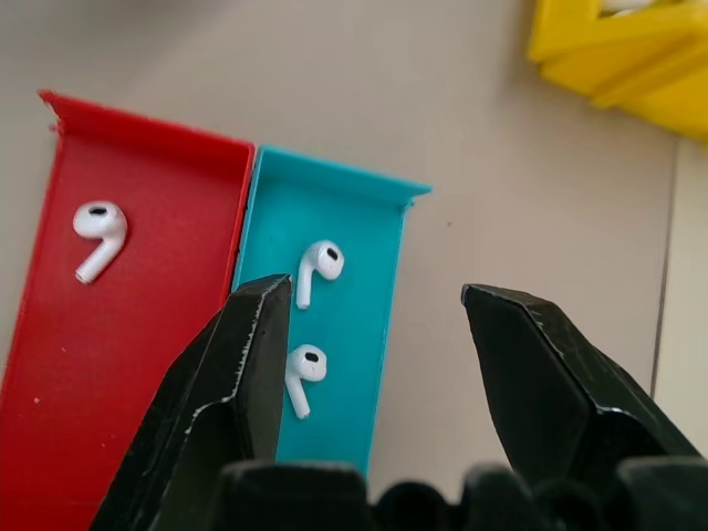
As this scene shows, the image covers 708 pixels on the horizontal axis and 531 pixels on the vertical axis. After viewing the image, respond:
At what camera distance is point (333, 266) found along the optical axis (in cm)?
18.3

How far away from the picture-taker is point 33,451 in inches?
6.26

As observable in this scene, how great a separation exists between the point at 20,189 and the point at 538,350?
0.184m

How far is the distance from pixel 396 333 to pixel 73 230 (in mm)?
137

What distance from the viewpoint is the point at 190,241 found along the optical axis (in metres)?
0.177

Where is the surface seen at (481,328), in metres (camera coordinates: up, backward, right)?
(-0.014, -0.095, 0.029)

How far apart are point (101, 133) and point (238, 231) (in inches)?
2.57

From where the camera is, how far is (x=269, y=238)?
0.185 m

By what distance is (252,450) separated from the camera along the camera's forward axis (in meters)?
0.064

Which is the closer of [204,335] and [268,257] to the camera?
[204,335]

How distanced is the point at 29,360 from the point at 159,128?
0.321 ft

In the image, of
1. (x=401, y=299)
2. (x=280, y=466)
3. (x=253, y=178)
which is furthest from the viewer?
(x=401, y=299)

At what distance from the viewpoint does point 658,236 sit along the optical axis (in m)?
0.243

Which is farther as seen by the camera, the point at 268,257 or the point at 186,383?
the point at 268,257

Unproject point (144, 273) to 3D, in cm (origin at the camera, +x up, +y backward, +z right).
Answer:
(-0.4, -17.2, -8.1)

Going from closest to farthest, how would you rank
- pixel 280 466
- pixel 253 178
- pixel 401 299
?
pixel 280 466
pixel 253 178
pixel 401 299

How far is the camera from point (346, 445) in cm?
18.7

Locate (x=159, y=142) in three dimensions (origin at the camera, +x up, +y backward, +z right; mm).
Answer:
(47, -167, -73)

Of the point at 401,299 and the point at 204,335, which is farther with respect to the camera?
the point at 401,299

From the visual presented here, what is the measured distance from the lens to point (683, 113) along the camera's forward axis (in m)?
0.234

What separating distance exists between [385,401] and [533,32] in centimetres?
18.9

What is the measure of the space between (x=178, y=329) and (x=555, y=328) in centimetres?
14.5

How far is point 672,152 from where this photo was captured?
248 mm
